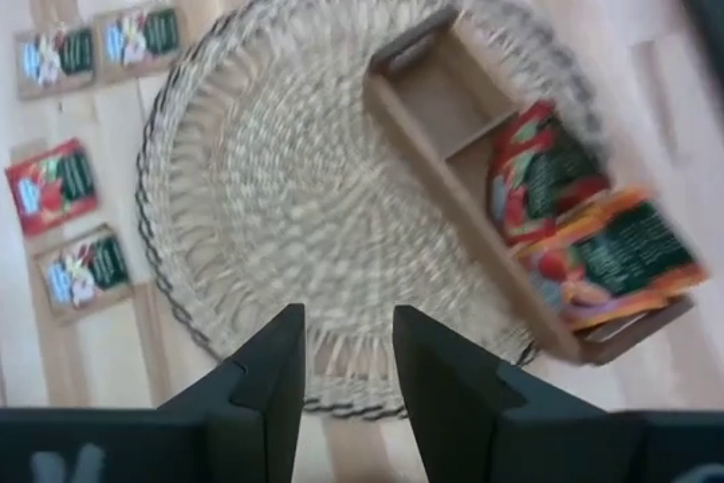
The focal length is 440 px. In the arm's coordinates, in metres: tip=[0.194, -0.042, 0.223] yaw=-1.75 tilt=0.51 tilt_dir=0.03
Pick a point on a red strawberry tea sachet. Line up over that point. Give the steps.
Red strawberry tea sachet: pixel (52, 185)
Spot straight below the gripper: (356, 309)
Offset right in the picture ≈ -0.263 m
Offset up in the picture ≈ 0.106 m
Picture right, in the arm's axes = (cos(yaw), sin(yaw)) = (cos(-1.75), sin(-1.75)) = (-0.178, -0.984)
Picture up, in the arm's axes = (-sin(yaw), cos(yaw)) = (0.984, -0.178)
Move = offset right * picture right + offset up * picture up = -0.263 * (-0.178, -0.984) + 0.106 * (0.984, -0.178) = (0.151, 0.240) m
Goal = tip + move = (0.194, -0.042) + (0.151, 0.240) = (0.345, 0.198) m
Distance to move = sqrt(0.151^2 + 0.240^2) = 0.284 m
Lined up to begin with (within 0.02 m)? 0.284 >= 0.02, so no
